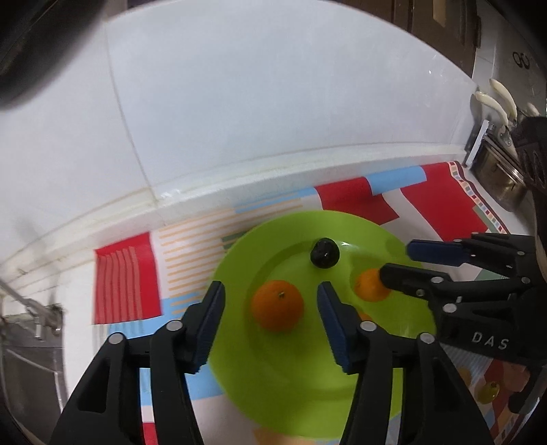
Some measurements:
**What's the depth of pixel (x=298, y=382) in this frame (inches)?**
Looks like 5.2 in.

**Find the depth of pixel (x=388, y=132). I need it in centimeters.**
Approximately 25.3 cm.

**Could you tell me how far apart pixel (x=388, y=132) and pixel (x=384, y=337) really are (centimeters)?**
Roughly 29.9 cm in a straight line.

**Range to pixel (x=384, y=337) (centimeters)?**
About 6.3 cm from the camera.

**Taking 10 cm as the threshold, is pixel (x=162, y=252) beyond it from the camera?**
Yes.

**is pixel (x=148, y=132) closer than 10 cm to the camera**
No.

